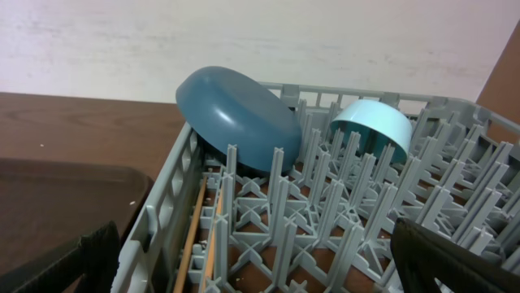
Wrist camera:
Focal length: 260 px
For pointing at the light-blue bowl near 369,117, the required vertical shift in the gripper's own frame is down.
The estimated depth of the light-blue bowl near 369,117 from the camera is 350 mm.
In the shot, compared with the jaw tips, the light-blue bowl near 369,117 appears higher.
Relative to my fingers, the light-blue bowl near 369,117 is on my right.
